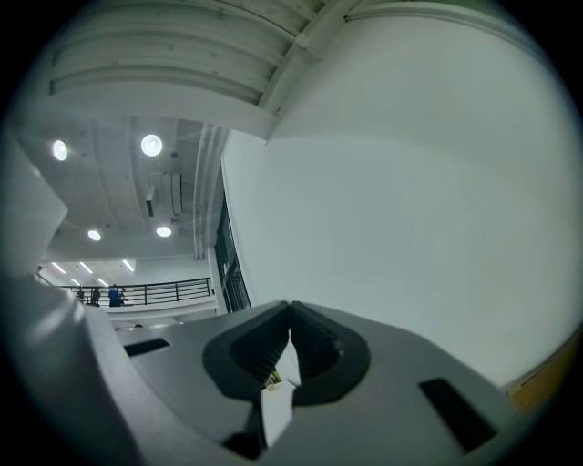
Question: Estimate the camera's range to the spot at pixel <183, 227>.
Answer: Its depth is about 5253 mm.

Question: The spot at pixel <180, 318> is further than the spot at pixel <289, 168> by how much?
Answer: 3488 mm behind.

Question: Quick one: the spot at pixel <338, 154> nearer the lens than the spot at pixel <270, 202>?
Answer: yes

